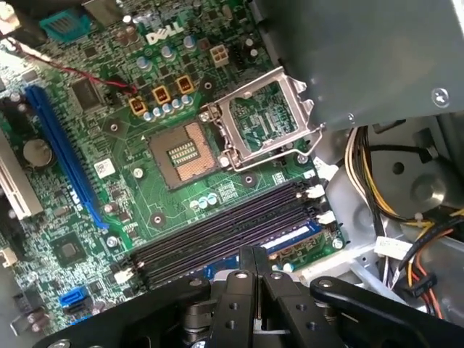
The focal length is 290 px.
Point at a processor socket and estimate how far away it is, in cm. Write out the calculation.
Position in the image: (185, 152)
Edge pixels: (171, 129), (194, 180)
Size in the image = √((194 - 171)² + (180 - 129)²) = 56 px
Real size ≈ 4.1 cm
Distance = focal length · real size / size in the image = 290 · 4.1 / 56 = 21.2 cm
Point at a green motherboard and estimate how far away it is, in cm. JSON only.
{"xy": [123, 209], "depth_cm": 21.5}
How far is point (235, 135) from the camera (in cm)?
20.4
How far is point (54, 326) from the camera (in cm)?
22.2
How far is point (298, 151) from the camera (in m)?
0.194
